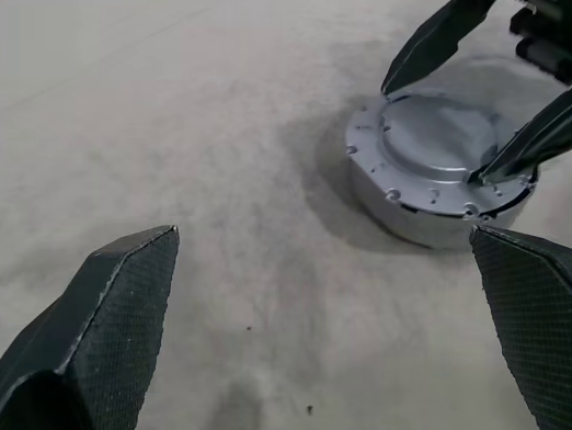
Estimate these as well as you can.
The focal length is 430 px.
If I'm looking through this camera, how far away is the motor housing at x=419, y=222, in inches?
7.7 inches

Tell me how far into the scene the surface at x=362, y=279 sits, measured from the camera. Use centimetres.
20.4 centimetres

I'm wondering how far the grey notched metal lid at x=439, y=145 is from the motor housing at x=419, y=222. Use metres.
0.041 metres

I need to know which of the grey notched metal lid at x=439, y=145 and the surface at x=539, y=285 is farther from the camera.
The grey notched metal lid at x=439, y=145

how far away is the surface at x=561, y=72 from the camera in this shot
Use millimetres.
203 millimetres

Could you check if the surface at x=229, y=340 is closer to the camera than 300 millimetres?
Yes

